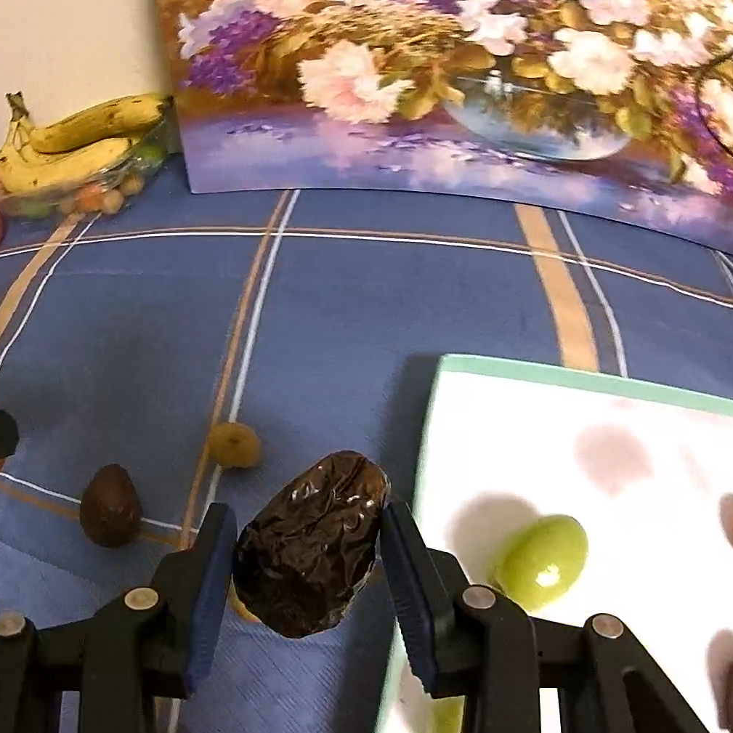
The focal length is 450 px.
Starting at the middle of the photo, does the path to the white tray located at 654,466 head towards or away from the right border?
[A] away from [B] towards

B

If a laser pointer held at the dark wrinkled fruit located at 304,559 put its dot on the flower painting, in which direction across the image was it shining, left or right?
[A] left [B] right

B

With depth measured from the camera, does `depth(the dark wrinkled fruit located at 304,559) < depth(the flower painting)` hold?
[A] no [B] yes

B

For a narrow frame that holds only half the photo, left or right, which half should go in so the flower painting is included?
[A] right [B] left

A

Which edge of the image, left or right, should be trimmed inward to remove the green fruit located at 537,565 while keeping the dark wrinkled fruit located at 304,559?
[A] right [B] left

A

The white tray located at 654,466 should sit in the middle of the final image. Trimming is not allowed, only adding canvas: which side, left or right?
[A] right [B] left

A

